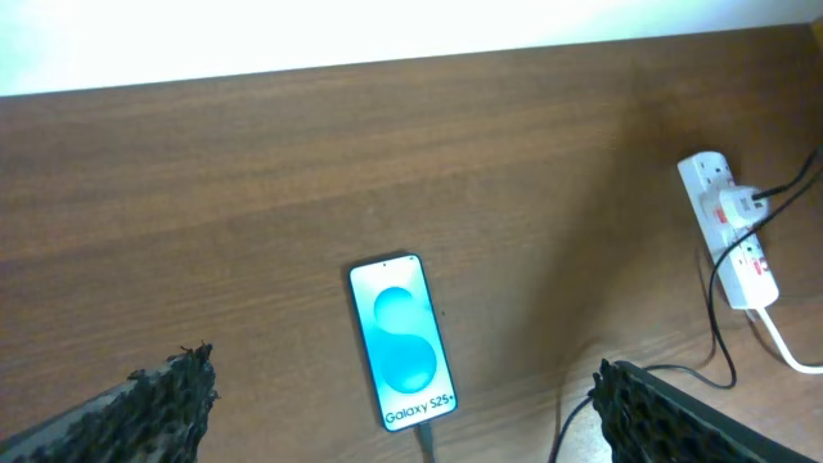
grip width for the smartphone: 0.072 meters
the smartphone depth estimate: 0.405 meters
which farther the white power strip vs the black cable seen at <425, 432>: the white power strip
